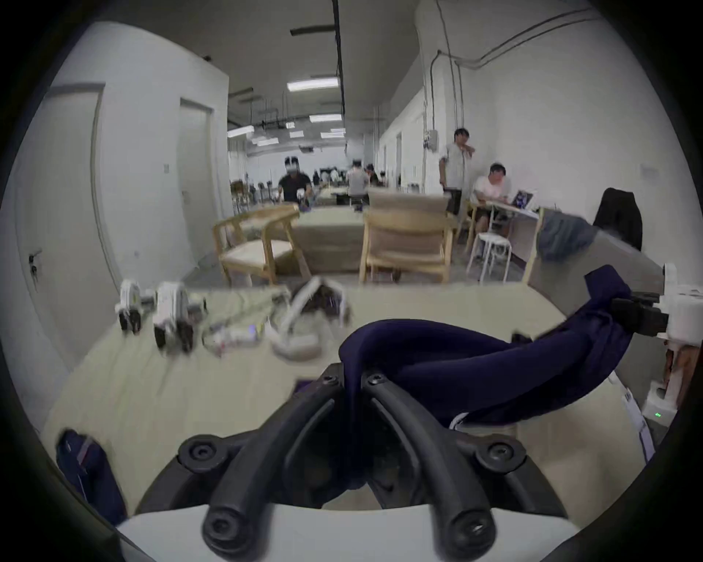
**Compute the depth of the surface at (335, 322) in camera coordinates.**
526 millimeters

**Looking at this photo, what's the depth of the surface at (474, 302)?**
682 millimeters

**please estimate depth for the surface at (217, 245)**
1249 millimeters

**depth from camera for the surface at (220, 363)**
439 millimeters

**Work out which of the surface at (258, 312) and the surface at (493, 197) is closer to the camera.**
the surface at (258, 312)

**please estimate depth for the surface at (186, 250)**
2024 millimeters

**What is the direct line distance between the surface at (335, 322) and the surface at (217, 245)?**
1206 millimeters

